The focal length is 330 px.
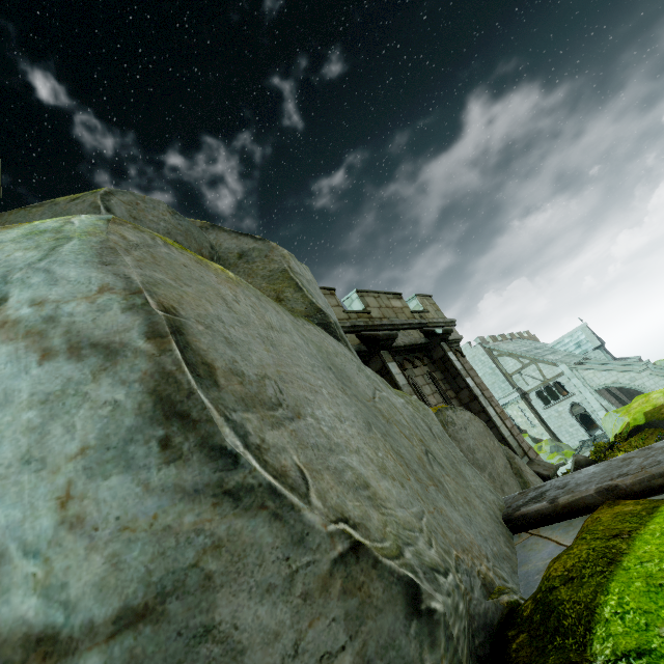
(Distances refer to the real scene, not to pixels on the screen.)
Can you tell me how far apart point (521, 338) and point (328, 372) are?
175 ft

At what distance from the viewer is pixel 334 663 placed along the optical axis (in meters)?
0.93

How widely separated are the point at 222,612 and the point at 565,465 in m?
33.4

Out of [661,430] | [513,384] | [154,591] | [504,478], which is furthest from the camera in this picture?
[513,384]

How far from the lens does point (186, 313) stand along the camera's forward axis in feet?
4.36

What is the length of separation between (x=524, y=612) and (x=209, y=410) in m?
1.70

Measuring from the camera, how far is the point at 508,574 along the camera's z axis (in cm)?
210

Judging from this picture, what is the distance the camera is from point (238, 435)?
3.51 ft

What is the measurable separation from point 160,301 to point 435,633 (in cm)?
147

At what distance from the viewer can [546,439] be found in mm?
31125

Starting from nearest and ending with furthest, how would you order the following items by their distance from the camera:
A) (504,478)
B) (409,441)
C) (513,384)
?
(409,441)
(504,478)
(513,384)

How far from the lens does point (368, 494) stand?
1.36m

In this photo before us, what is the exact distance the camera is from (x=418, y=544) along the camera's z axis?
51.8 inches

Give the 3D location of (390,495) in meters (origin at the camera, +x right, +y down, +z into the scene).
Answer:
(0.26, 0.74, 1.50)

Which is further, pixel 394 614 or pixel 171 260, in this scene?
pixel 171 260

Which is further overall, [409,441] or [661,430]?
[661,430]

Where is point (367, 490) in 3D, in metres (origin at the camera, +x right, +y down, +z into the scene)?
(0.15, 0.66, 1.38)

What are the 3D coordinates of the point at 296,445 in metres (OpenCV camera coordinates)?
(-0.13, 0.42, 1.23)

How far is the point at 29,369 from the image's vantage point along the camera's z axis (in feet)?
3.33

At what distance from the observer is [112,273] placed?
4.17 feet

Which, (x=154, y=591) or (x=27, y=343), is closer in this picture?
(x=154, y=591)

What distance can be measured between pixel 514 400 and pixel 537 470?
3135 cm

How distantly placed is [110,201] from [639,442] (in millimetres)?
20701
